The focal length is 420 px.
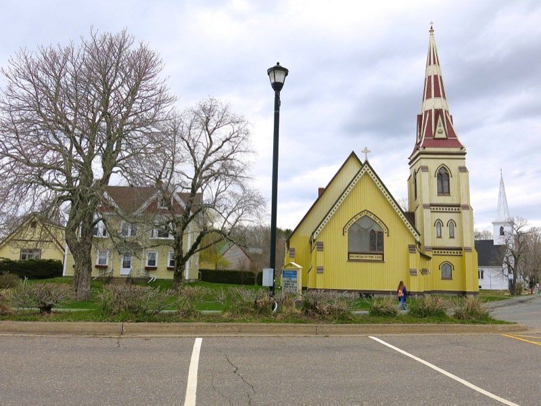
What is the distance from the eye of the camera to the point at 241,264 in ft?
190

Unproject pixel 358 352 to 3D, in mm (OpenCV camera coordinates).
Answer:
(1795, 3070, 8633)

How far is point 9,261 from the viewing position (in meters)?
38.1

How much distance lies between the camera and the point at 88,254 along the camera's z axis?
21391 millimetres

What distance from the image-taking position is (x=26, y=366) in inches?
272

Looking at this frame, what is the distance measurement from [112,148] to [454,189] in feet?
86.8

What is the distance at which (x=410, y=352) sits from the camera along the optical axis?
877 centimetres

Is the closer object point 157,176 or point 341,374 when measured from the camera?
point 341,374

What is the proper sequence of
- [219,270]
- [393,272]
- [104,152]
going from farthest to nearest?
[219,270], [393,272], [104,152]

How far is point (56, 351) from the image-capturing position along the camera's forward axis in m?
8.04

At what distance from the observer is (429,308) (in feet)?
41.2

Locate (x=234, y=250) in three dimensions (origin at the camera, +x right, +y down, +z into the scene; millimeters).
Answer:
(-5443, 7173, 63375)

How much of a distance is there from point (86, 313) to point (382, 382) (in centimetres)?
830

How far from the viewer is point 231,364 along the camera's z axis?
744cm

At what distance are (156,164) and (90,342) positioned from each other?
12293 millimetres

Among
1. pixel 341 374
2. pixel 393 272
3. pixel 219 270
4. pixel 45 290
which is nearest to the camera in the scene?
pixel 341 374

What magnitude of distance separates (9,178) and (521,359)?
18624mm

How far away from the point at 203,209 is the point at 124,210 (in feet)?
22.0

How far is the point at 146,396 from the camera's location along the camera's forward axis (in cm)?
562

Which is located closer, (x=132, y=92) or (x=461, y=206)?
(x=132, y=92)

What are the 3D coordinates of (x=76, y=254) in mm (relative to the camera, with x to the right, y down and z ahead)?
(-9685, 2577, 20984)

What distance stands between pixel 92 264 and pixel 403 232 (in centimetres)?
2837
